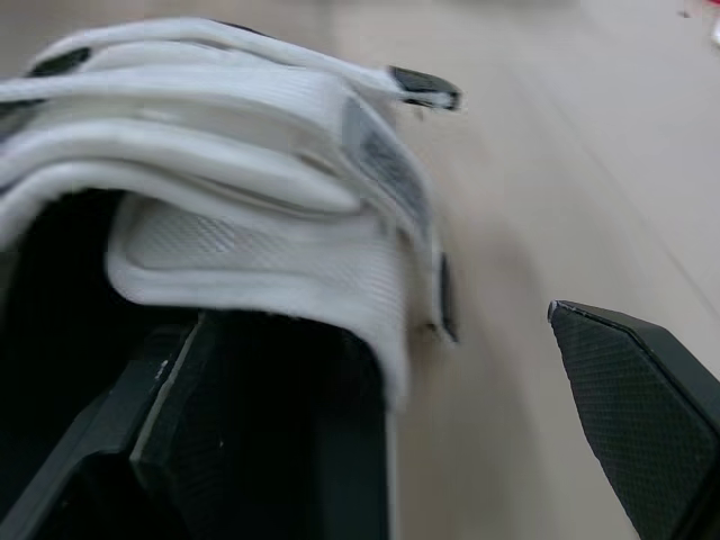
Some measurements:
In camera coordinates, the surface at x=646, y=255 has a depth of 17.4 centimeters.
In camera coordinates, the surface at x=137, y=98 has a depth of 7.6 centimeters.
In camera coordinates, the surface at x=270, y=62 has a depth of 9.4 centimeters.
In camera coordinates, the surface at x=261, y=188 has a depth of 7.6 centimeters.
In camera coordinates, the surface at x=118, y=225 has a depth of 8.1 centimeters.
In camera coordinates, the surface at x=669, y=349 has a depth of 6.9 centimeters.
